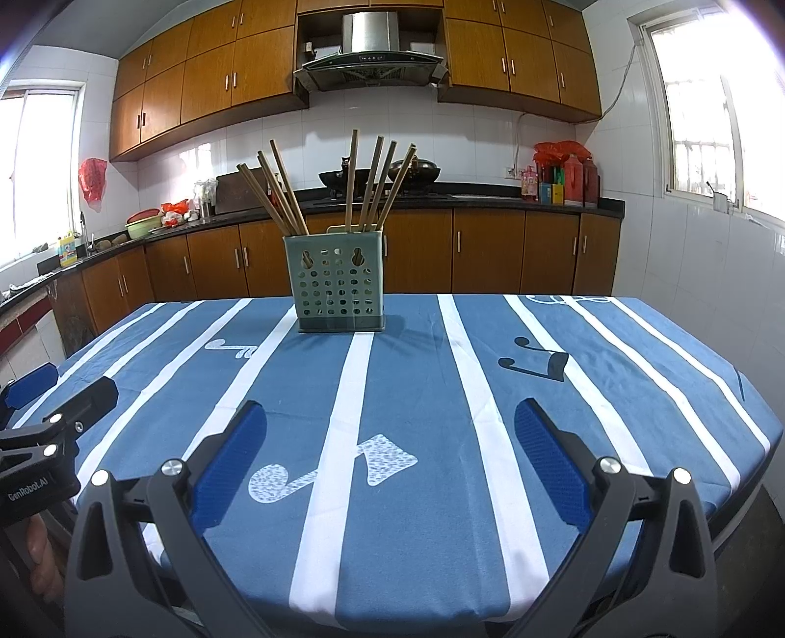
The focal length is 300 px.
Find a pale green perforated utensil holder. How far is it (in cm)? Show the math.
Pixel: (339, 293)
Edges: (290, 281), (382, 277)
Span in the image = sqrt((382 - 290)^2 + (281 - 277)^2) = 92 px
Real span: about 12.9 cm
Depth = focal length * real span / span in the image = 300 * 12.9 / 92 = 42.1 cm
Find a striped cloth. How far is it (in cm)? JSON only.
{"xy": [391, 503], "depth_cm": 18.4}
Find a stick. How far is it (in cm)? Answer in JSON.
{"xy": [300, 218], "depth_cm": 35.7}
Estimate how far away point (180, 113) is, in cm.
124.9
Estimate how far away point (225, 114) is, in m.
1.381
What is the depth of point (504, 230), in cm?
149.0
